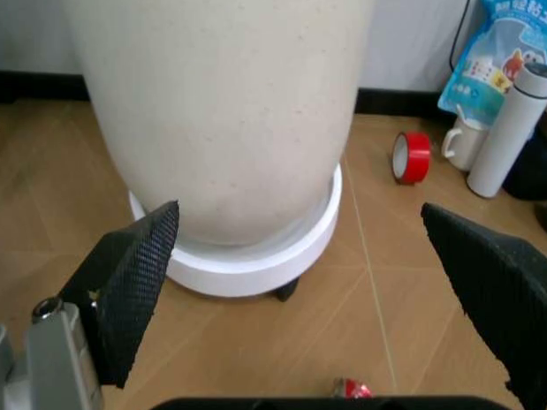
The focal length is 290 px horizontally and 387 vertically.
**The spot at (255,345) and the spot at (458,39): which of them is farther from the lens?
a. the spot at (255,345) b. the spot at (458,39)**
b.

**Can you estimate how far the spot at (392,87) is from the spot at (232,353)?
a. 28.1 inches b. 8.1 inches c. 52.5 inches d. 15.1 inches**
a.

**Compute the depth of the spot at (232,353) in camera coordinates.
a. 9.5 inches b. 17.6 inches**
b.

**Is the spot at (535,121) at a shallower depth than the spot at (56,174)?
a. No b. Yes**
b.

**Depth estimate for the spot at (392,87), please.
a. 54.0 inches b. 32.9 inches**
b.

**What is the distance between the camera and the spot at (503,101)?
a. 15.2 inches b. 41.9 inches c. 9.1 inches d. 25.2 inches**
d.

